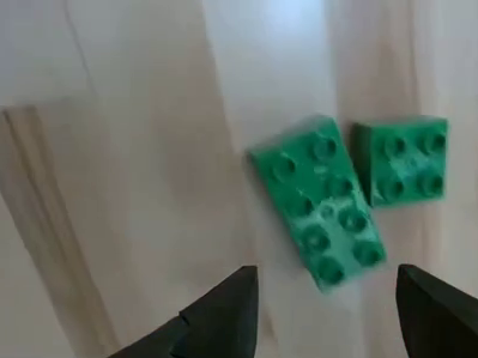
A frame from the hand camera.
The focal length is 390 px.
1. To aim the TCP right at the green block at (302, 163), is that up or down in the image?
Up from the camera's view.
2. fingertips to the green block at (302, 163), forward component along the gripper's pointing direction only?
Roughly 1.8in ahead of the tips.
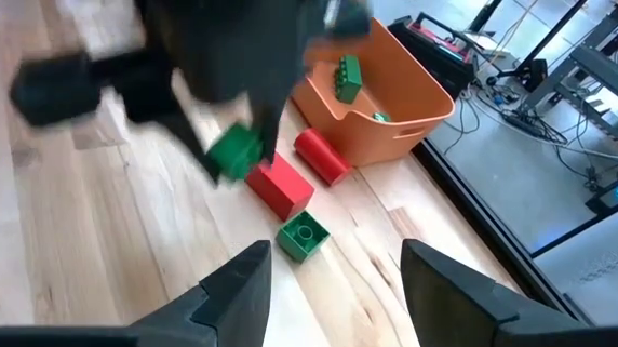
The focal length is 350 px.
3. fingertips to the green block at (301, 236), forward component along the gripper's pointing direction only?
Roughly 7.0in ahead of the tips.
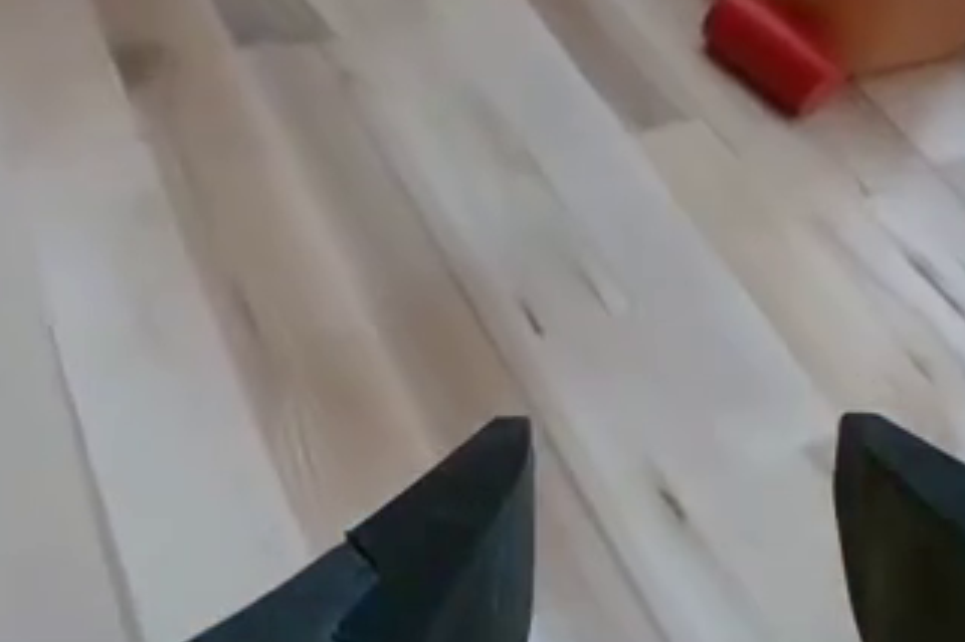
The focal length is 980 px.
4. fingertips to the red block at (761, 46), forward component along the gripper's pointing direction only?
Roughly 13.4in ahead of the tips.
